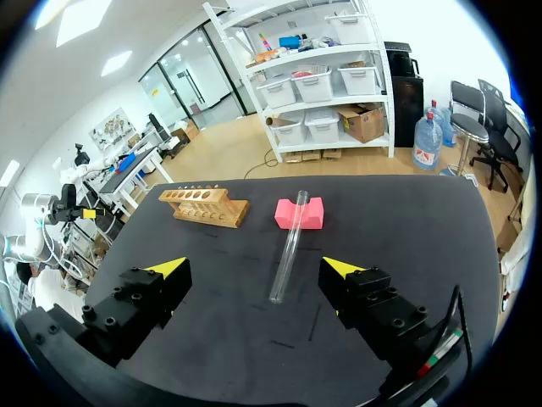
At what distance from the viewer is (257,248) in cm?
32.5

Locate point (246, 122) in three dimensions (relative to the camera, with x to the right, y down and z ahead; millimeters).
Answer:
(-267, -1437, 3236)

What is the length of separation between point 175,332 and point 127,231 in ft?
1.70

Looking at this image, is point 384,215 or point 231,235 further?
point 231,235

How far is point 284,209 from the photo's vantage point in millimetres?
315

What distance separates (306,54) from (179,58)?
378.5 centimetres

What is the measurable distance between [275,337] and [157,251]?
38.4 cm

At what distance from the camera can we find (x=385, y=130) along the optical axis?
50.10 inches

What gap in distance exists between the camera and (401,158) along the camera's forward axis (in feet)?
4.02

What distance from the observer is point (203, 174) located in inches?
94.34

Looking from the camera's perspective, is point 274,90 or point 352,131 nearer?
point 274,90

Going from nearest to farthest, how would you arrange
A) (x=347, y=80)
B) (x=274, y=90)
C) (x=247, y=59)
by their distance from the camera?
(x=347, y=80) → (x=274, y=90) → (x=247, y=59)

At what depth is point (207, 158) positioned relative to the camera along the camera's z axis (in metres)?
2.73

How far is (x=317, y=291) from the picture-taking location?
229mm

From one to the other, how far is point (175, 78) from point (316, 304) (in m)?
5.00

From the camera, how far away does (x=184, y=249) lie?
392 millimetres

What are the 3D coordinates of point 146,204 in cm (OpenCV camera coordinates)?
(-47.8, 3.2, 65.1)

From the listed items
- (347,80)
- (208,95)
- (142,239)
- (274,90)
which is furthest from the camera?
(208,95)

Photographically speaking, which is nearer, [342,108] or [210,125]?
[342,108]

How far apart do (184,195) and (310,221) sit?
284 millimetres

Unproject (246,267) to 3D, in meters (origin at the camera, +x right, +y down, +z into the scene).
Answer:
(-0.025, 0.126, 0.304)

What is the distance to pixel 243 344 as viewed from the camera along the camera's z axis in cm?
20.3

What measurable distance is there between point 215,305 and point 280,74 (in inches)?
76.42
